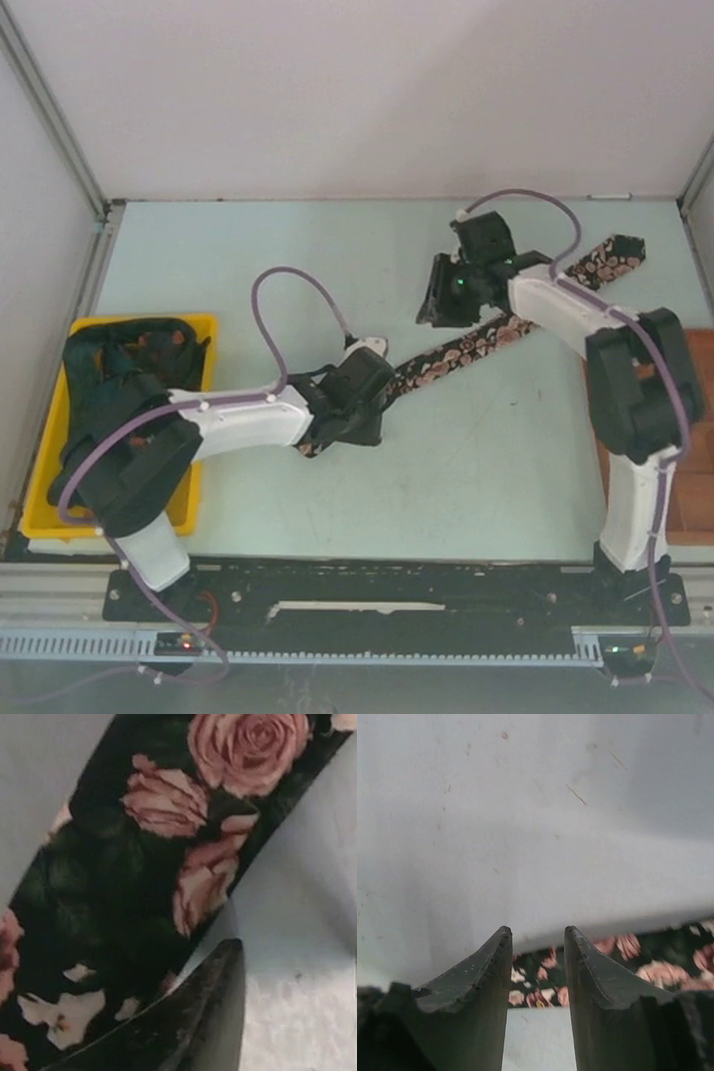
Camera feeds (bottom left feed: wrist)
Prompt: The spot at pixel (92,895) from the spot at pixel (244,834), distance (cm)?
Response: ~3.1 centimetres.

Prompt: Along the viewing direction, how far away is the spot at pixel (144,906) (cm)?
Response: ~13.2 centimetres.

Prompt: From this vantage point, how far off is the spot at pixel (198,984) (cm)?
Response: ~11.2 centimetres.

Prompt: I need to know: is the spot at pixel (143,826) over 20 centimetres from the camera? Answer yes or no.
Response: No.

Prompt: So is the spot at pixel (68,813) further from the camera than 20 centimetres, would you say? Answer yes or no.
Response: No.

